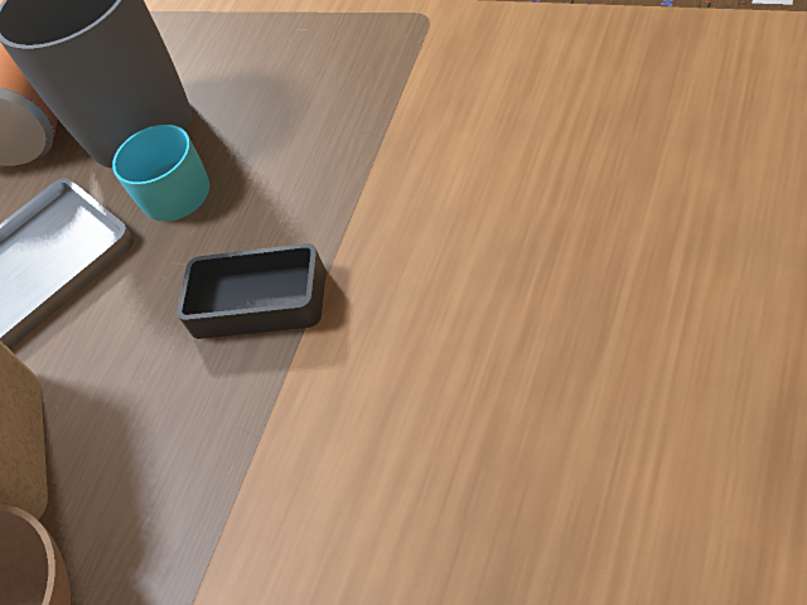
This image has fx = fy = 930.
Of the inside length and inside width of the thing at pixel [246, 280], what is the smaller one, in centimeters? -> 3.6
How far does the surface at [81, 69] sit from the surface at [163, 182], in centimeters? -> 7.6
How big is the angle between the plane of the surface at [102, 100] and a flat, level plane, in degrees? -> 88
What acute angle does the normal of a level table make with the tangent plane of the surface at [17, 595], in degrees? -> 90
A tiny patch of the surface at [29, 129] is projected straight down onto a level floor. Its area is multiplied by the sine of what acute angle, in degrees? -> 0
